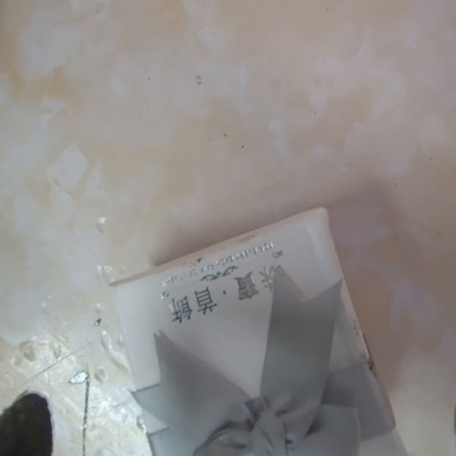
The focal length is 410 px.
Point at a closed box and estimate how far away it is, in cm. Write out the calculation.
Position in the image: (233, 329)
Edge pixels: (143, 410), (363, 337)
Size in the image = √((363 − 143)² + (410 − 337)²) = 232 px
Physical size ≈ 7.2 cm
Depth = focal length × physical size / size in the image = 410 × 7.2 / 232 = 12.7 cm
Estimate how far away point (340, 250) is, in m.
0.163
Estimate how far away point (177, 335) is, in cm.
13.2
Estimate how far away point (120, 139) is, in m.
0.174
